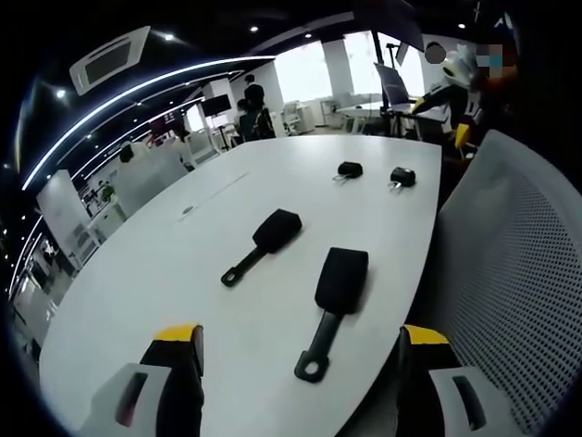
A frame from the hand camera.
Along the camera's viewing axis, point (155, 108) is 397.7 centimeters out.
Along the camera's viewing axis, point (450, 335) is 12.2 centimeters out.
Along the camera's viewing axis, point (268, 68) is 393.1 centimeters out.
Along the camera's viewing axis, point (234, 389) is 14.2 centimeters out.
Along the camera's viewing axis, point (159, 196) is 81.6 centimeters out.
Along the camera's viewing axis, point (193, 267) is 32.2 centimeters out.
